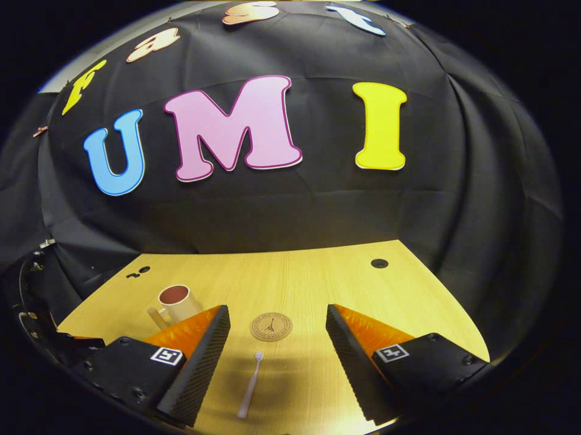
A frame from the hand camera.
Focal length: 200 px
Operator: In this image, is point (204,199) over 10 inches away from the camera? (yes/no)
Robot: Yes.
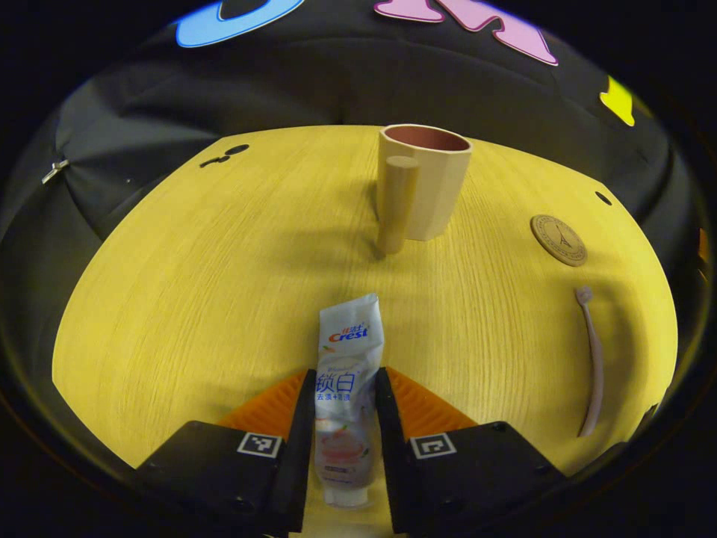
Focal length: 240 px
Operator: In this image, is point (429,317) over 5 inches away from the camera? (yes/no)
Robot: Yes.
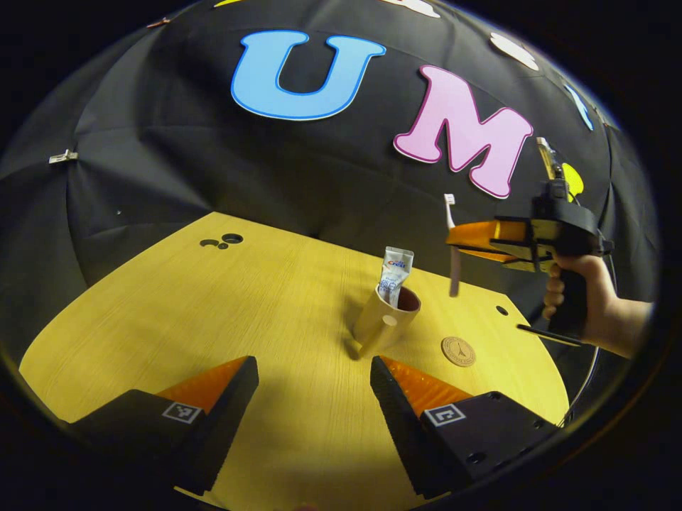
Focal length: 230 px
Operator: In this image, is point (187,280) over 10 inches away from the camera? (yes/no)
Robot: Yes.
